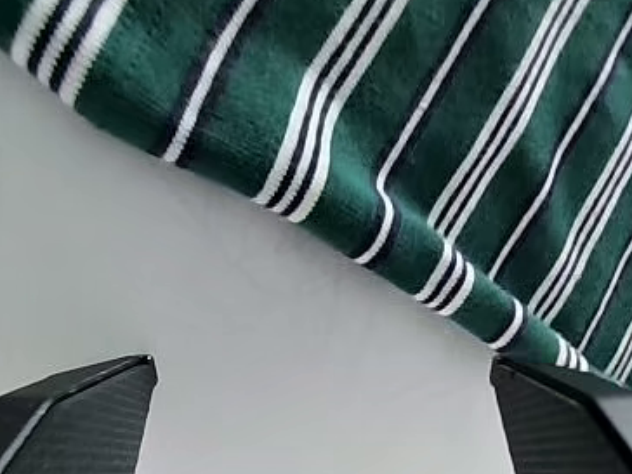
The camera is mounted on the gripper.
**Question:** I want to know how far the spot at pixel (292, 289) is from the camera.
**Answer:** It's 12.6 centimeters away.

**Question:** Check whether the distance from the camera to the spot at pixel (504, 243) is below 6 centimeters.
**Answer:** Nope

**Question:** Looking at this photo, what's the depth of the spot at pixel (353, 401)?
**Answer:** I'd estimate 13.5 centimeters.

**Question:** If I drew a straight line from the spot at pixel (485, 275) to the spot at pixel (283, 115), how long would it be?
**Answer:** Best guess: 7.0 centimeters.

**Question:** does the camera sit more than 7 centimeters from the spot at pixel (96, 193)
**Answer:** Yep

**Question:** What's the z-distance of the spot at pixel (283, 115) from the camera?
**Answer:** About 11.0 centimeters from the camera.

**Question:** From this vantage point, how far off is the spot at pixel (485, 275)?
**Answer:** 14.3 centimeters from the camera.

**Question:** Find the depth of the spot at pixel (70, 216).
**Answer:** Around 10.6 centimeters.

